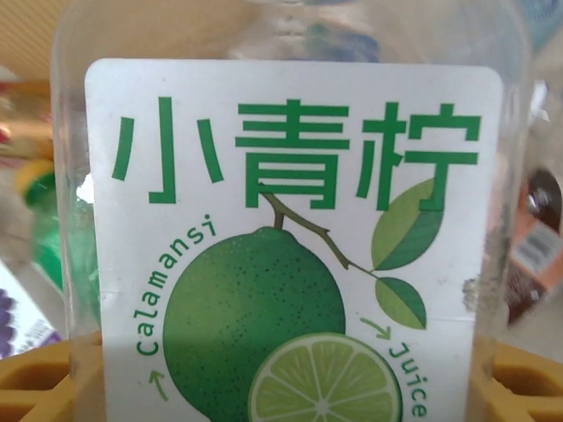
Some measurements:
The picture puts point [8, 11] at a depth of 7.7 inches.
As far as I can tell, point [46, 48] is 8.9 inches from the camera.
Point [452, 78] is at a depth of 2.1 inches.
The z-distance from the camera to point [554, 184] is 7.9 inches.
